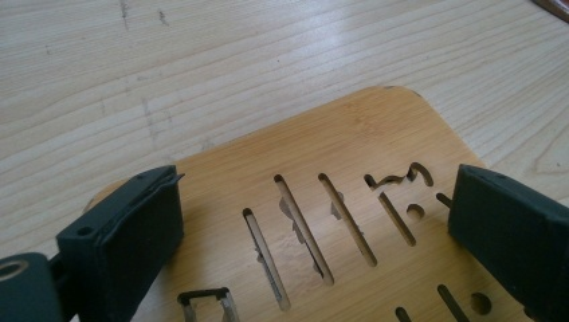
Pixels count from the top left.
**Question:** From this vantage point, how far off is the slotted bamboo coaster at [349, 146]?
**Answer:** 11.7 cm

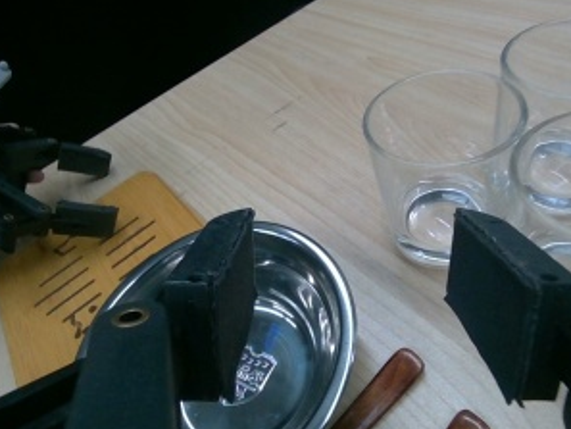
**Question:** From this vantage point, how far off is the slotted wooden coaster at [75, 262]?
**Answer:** 31.1 cm

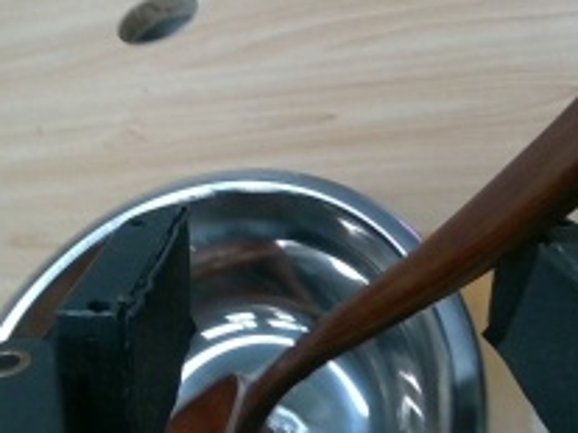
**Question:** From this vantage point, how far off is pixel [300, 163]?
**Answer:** 25.2 cm

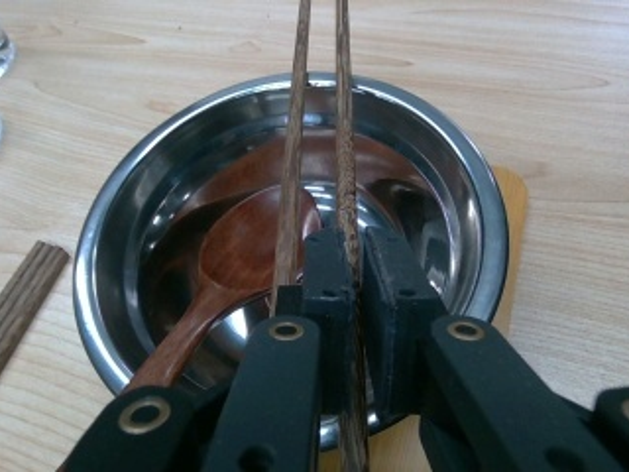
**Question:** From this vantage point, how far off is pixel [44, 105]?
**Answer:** 26.2 cm

